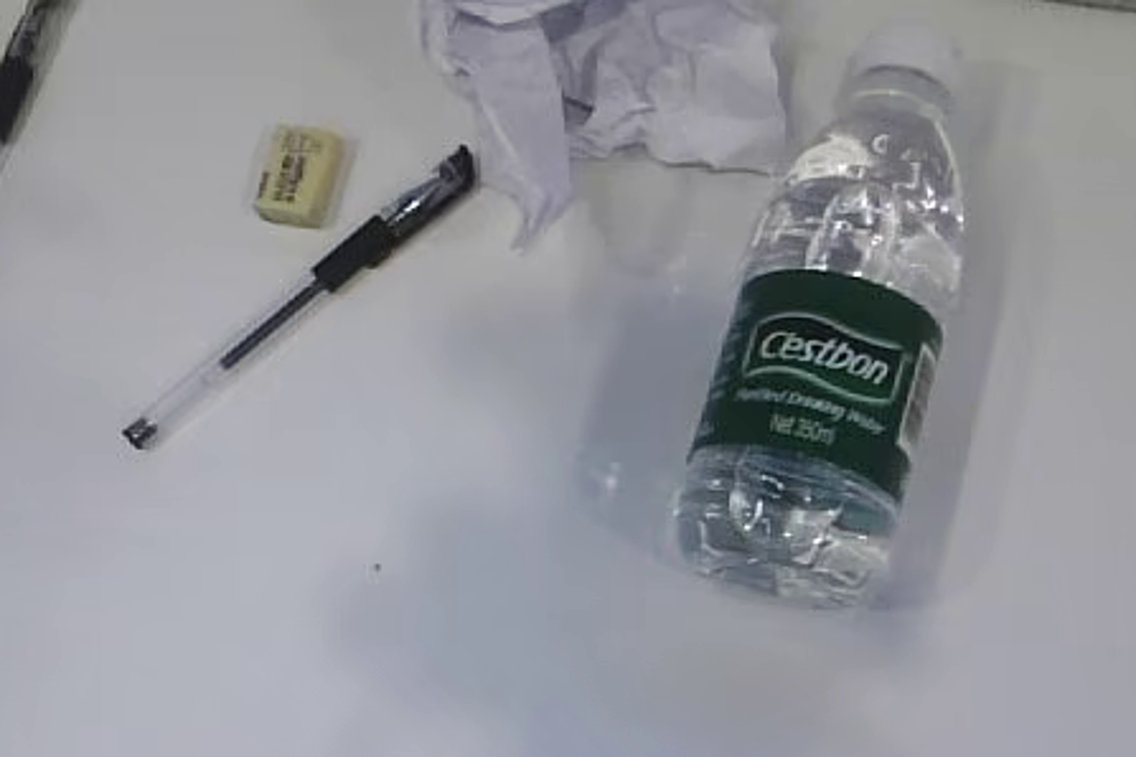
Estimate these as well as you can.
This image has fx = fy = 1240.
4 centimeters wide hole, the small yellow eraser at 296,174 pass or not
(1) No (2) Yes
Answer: 2
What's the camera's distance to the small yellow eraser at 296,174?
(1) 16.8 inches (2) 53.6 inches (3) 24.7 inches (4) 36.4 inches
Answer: 1
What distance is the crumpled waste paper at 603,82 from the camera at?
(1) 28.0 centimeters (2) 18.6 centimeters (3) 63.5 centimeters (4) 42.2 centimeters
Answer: 4
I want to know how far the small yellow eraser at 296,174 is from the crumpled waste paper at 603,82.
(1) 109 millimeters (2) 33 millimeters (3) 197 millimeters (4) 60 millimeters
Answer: 1
